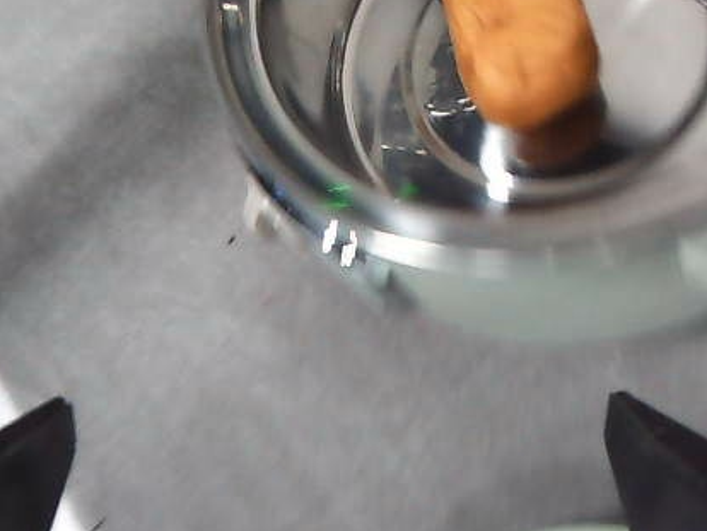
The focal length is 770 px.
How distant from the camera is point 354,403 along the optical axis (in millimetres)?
365

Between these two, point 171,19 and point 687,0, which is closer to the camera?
point 687,0

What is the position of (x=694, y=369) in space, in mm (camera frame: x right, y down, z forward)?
(137, 42, 317)

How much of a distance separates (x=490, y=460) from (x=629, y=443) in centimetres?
22.8

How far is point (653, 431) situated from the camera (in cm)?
11.1

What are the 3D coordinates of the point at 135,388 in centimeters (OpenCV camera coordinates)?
(-11.6, 6.5, 41.1)

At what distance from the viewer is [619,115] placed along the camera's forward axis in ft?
1.073

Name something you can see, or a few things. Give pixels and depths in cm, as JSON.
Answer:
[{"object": "potato", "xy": [520, 21], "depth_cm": 27.8}]

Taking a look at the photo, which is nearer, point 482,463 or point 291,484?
point 482,463

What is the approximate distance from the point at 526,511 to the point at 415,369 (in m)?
0.076

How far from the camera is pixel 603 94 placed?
1.091 feet

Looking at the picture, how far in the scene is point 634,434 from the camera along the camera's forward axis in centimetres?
11.3

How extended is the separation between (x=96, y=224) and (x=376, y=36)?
214 millimetres

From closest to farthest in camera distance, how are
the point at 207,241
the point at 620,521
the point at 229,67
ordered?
the point at 229,67, the point at 620,521, the point at 207,241

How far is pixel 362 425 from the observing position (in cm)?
36.1

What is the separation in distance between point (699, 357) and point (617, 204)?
0.436 feet

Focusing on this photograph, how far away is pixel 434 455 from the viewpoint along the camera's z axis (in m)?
0.345

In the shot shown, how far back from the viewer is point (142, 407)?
40.7 centimetres
